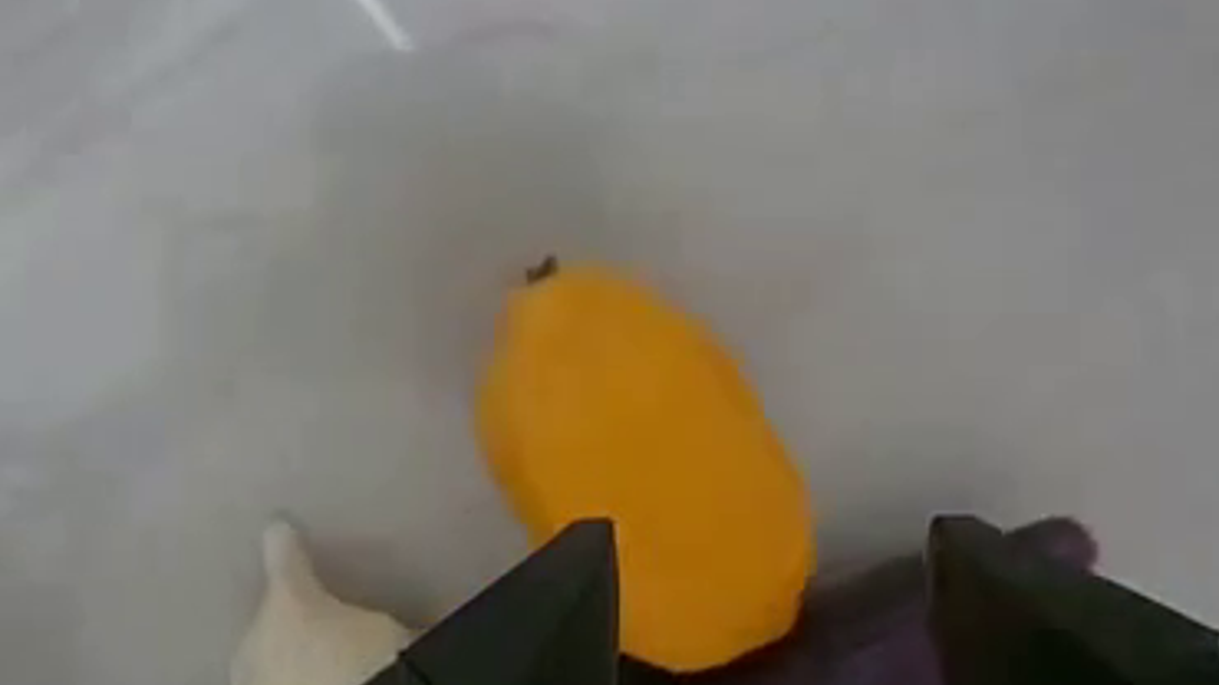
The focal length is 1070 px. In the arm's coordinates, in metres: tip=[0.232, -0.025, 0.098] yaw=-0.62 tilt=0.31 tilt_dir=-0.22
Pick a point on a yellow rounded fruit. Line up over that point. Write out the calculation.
Yellow rounded fruit: at (627, 433)
Where the gripper would land: (618, 420)
Gap right in the picture ≈ 0.000 m
Gap up in the picture ≈ -0.002 m
Picture right, in the arm's axes = (cos(yaw), sin(yaw)) = (cos(-0.62), sin(-0.62)) = (0.814, -0.581)
Picture up, in the arm's axes = (-sin(yaw), cos(yaw)) = (0.581, 0.814)
Move = gap right × picture right + gap up × picture up = 0.000 × (0.814, -0.581) + (-0.002) × (0.581, 0.814) = (-0.001, -0.002) m
Goal = tip + move = (0.232, -0.025) + (-0.001, -0.002) = (0.231, -0.027) m
Length of the move = √((-0.001)² + (-0.002)²) = 0.002 m
Lined up before the move (within 0.02 m)? 0.002 < 0.02, so yes
